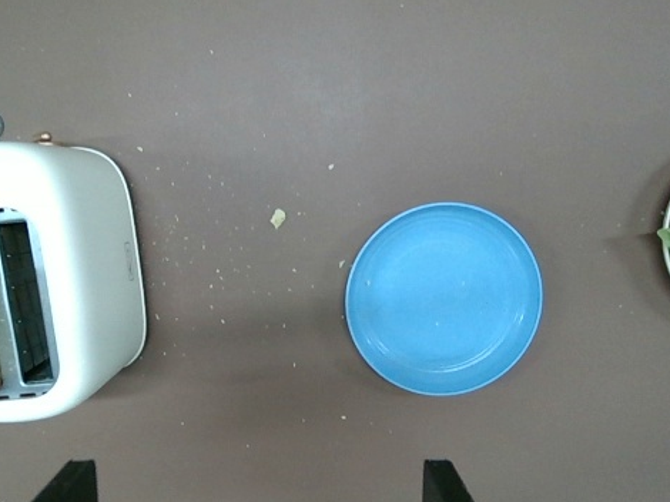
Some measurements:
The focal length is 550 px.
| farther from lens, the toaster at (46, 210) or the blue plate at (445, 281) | The blue plate |
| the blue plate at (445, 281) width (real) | 19.9 centimeters |
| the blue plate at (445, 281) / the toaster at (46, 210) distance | 38.1 centimeters |
